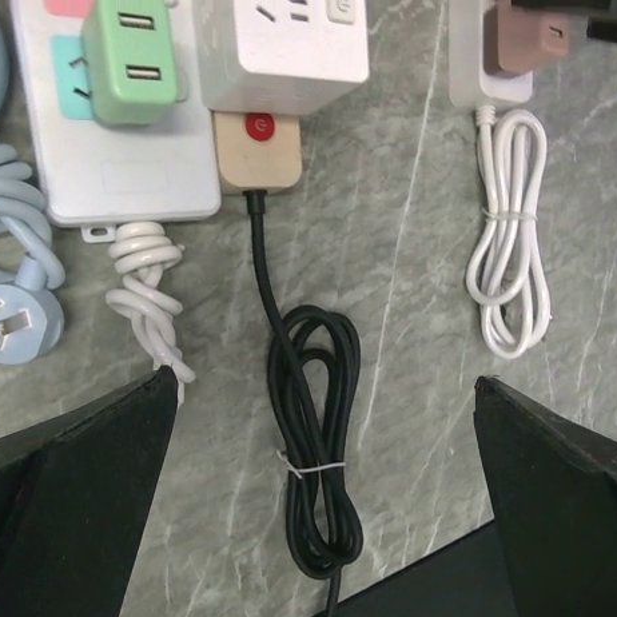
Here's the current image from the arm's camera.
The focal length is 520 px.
Q: Going by the picture, should the green plug be shifted left or right to make it less off-centre?
A. right
B. left
A: A
Q: If you covered the half of the photo that doesn't show the green plug, which half would stay visible, right or left?
A. right
B. left
A: B
